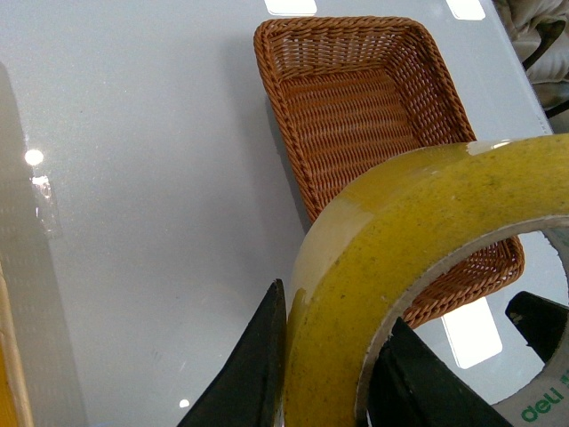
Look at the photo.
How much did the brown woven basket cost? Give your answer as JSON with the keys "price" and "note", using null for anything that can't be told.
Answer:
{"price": null, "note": "The photo doesn't show what the basket cost."}
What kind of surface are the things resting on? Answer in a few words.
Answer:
A smooth, light grey tabletop
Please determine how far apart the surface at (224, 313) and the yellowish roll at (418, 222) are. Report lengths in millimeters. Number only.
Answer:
298
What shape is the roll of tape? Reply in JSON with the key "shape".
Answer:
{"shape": "ring"}
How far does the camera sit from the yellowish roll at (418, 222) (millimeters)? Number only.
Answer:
66
